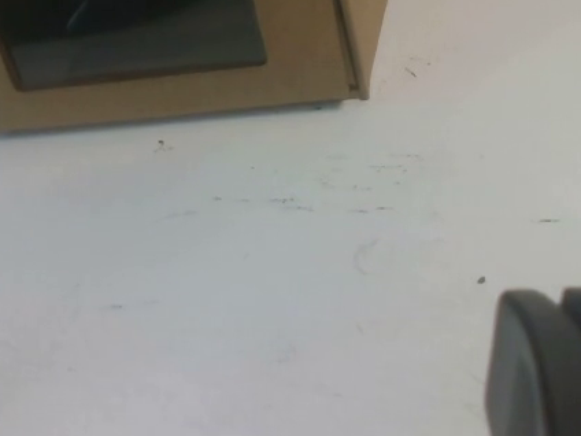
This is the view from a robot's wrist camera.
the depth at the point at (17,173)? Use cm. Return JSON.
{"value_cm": 54.5}
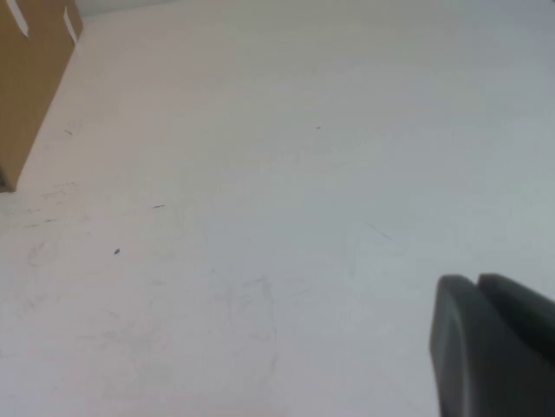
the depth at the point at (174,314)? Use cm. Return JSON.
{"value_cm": 29.2}
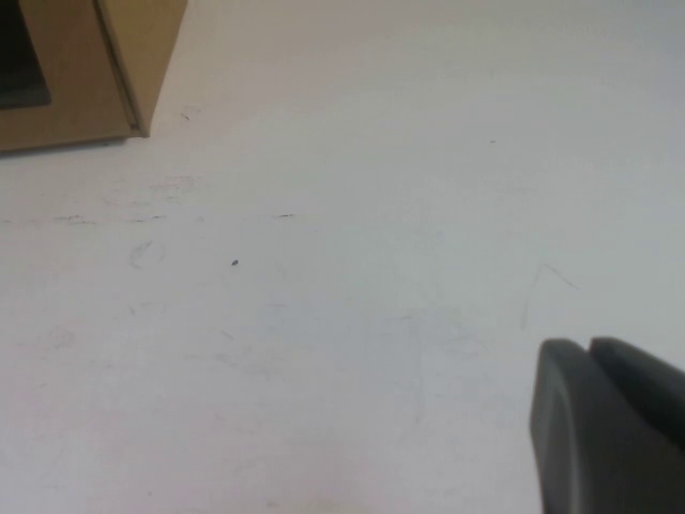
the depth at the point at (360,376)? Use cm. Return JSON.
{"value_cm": 28.0}
